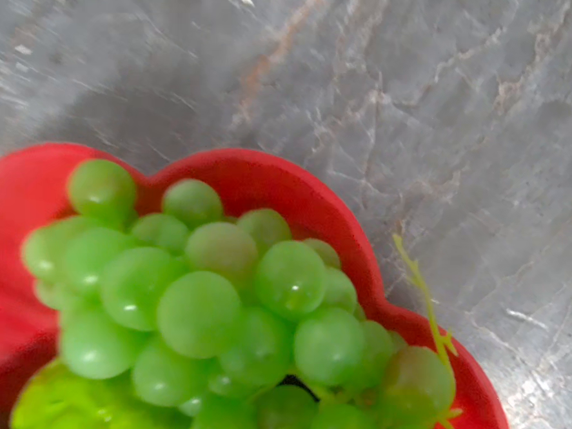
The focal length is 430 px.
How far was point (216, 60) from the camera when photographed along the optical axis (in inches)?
8.19

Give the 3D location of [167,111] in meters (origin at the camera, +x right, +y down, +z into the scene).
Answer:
(-0.051, -0.041, 0.211)

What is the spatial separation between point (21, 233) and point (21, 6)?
0.365 feet

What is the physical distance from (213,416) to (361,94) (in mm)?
136

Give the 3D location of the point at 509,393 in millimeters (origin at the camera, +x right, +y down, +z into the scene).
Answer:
(95, 71, 165)

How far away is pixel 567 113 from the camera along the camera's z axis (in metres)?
0.17

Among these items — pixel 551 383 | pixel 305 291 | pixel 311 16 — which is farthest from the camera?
pixel 311 16

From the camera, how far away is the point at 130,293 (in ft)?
0.34

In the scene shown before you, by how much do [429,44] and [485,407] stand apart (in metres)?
0.14

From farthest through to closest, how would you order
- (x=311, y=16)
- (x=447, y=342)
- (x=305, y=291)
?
1. (x=311, y=16)
2. (x=447, y=342)
3. (x=305, y=291)

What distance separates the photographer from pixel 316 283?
107 millimetres

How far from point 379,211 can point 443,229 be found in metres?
0.03

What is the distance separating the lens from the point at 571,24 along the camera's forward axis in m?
0.17

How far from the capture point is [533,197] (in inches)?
6.76

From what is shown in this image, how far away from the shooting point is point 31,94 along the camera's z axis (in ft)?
0.74

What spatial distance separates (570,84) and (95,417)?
0.21m

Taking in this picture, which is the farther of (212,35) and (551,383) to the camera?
(212,35)

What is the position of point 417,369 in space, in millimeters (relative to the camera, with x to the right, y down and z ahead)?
(34, 38, 105)

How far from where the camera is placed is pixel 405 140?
0.611 feet

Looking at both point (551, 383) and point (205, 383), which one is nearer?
point (205, 383)

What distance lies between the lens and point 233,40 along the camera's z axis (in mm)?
207

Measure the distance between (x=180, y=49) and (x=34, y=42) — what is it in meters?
0.07
